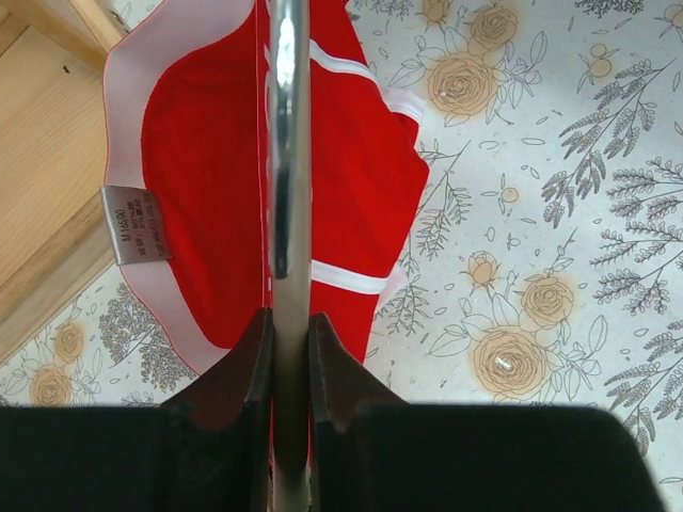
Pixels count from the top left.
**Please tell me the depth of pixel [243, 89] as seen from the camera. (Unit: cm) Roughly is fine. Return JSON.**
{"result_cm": 19}

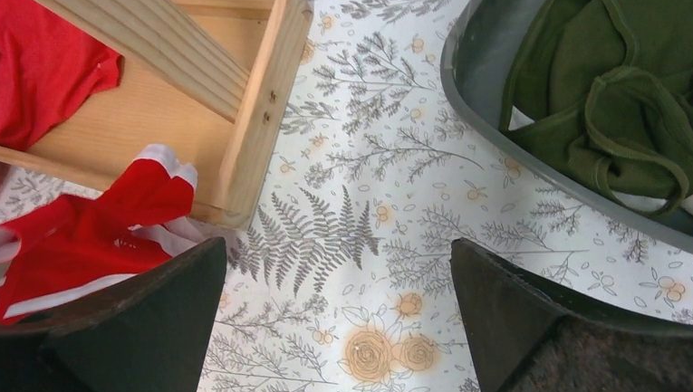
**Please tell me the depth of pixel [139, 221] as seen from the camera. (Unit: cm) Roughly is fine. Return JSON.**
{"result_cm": 24}

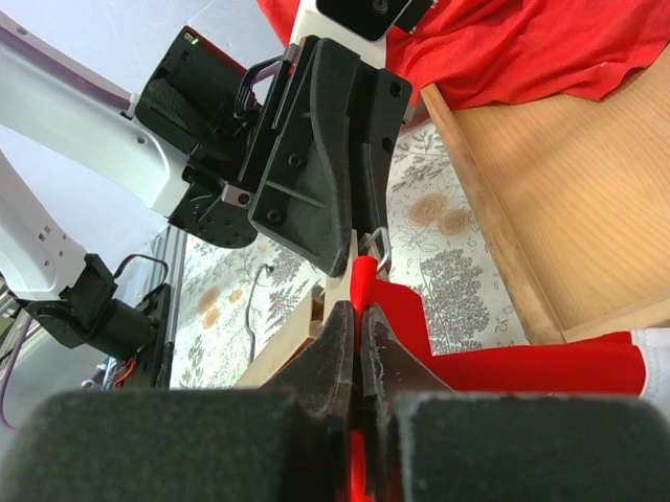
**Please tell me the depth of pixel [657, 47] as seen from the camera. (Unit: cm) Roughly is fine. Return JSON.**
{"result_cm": 34}

